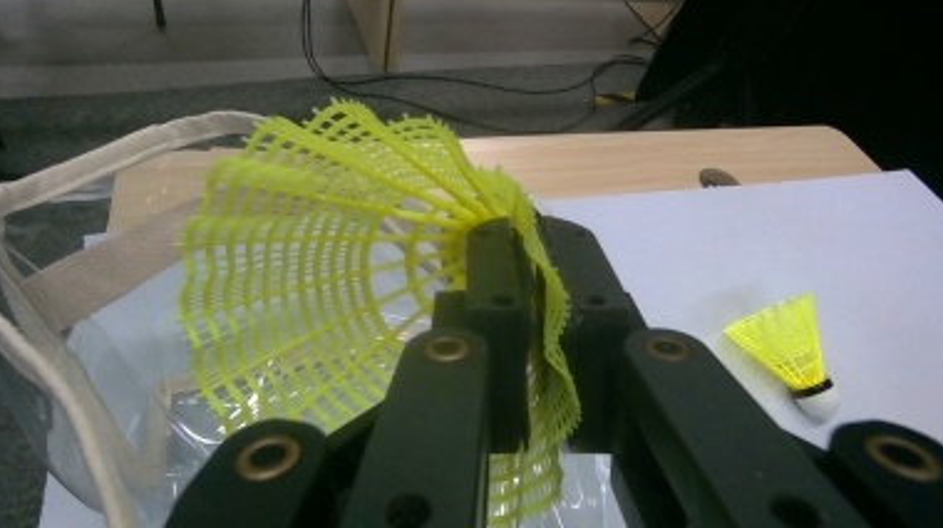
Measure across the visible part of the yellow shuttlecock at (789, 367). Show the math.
Real size ~ 7.8 cm
Endpoints: (766, 307), (805, 410)
Size in the image = sqrt((805 - 766)**2 + (410 - 307)**2) = 110 px
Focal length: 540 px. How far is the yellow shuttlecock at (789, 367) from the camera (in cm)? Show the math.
Depth = focal length * real size / size in the image = 540 * 7.8 / 110 = 38.3 cm
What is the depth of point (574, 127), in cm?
171.2
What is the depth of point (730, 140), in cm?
61.8
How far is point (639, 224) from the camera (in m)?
0.465
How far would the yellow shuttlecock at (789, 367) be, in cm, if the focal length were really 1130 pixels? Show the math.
Depth = focal length * real size / size in the image = 1130 * 7.8 / 110 = 80.1 cm
